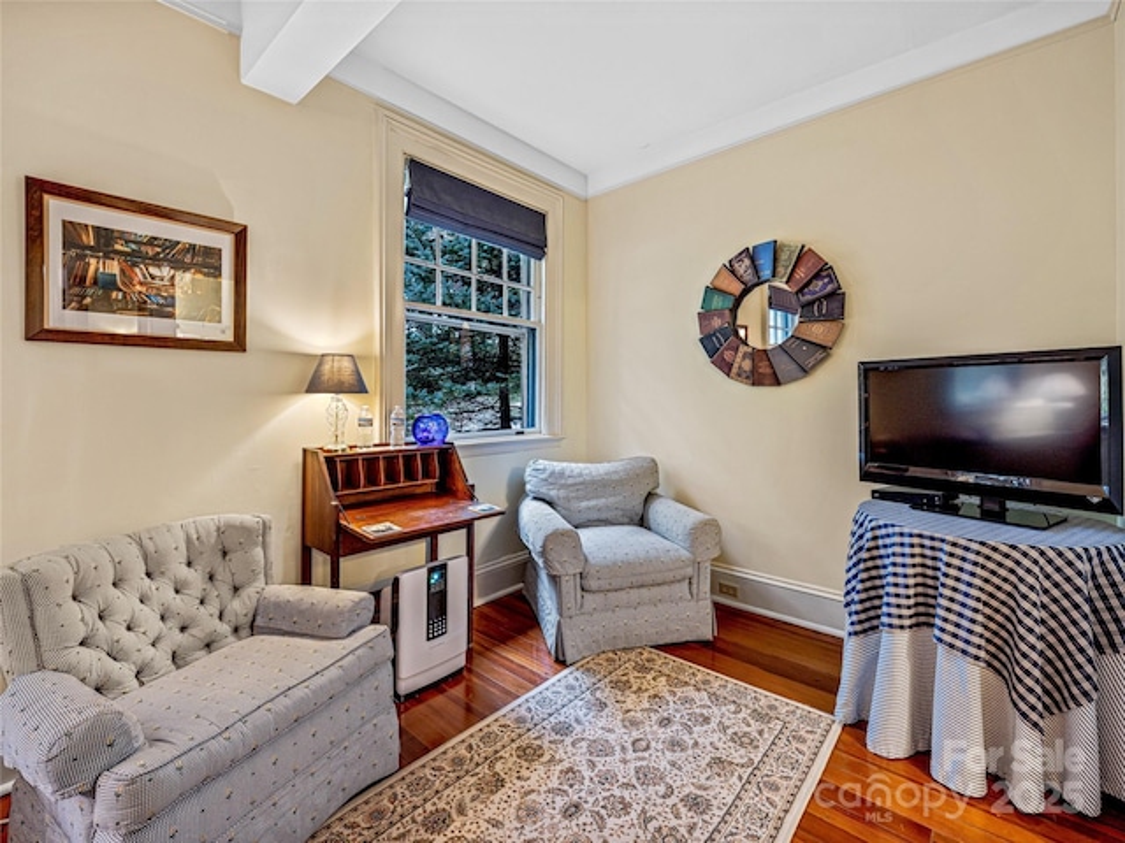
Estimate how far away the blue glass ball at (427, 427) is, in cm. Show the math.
Endpoints: (410, 429), (450, 429)
Real size: about 20.5 cm
Apparent size = 450 - 410 = 40 px
Focal length: about 510 px
Distance from the camera = focal length * real size / apparent size = 510 * 20.5 / 40 = 261.4 cm
